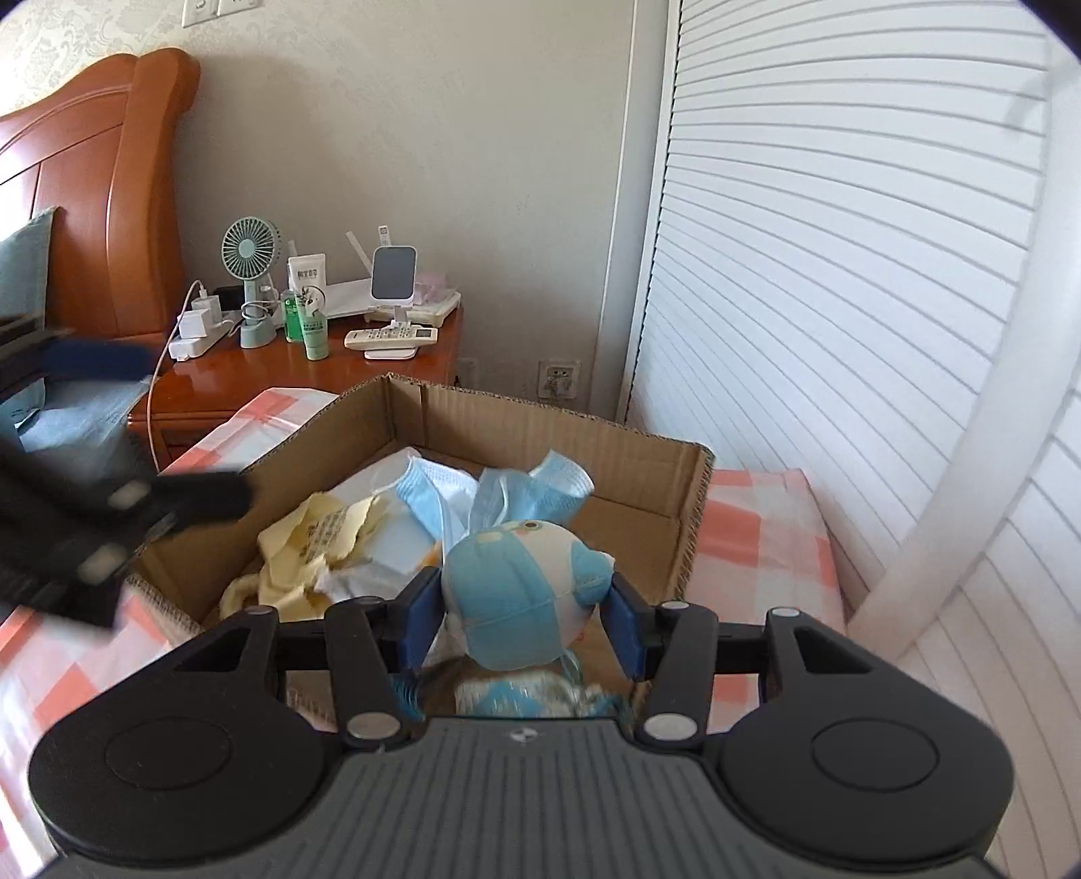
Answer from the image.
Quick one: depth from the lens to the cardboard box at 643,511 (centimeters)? 35.2 centimeters.
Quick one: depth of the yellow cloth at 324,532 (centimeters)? 28.5 centimeters.
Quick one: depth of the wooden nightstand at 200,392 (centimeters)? 60.2 centimeters.
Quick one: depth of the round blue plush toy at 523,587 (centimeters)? 13.2 centimeters.
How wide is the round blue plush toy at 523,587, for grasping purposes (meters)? 0.043 meters.
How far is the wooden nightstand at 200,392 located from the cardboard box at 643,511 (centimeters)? 61.5 centimeters.
